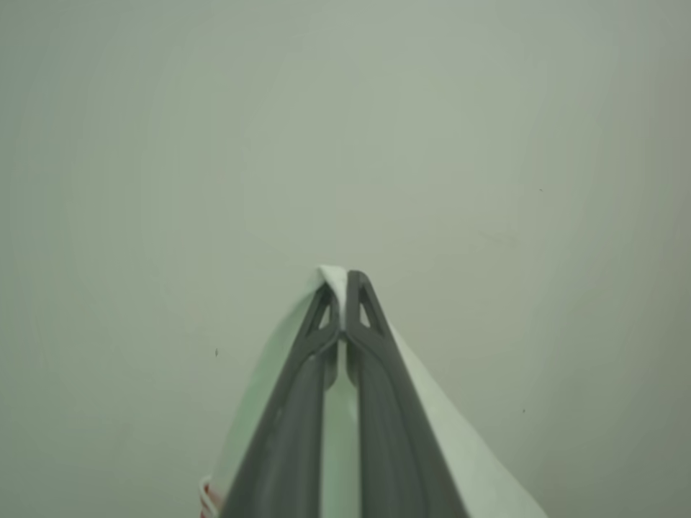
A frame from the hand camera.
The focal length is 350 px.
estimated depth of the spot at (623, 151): 700 millimeters
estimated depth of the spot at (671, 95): 749 millimeters
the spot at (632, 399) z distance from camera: 722 millimeters
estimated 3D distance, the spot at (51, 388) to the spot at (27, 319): 89 millimeters
